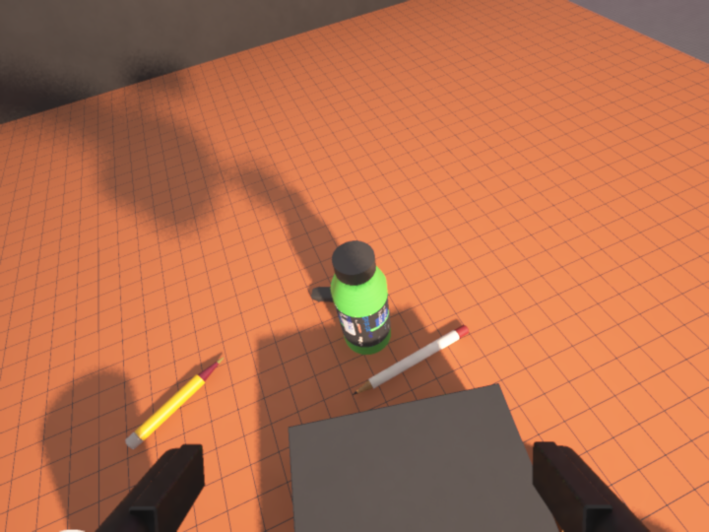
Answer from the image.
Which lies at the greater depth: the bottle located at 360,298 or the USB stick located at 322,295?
That would be the USB stick.
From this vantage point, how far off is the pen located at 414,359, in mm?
Roughly 334 millimeters from the viewpoint.
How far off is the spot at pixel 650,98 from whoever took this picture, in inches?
It's 20.5 inches away.
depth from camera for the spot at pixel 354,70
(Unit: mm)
Depth: 652 millimeters.
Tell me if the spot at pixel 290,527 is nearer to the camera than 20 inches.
Yes.
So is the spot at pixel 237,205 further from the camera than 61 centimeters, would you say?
No.
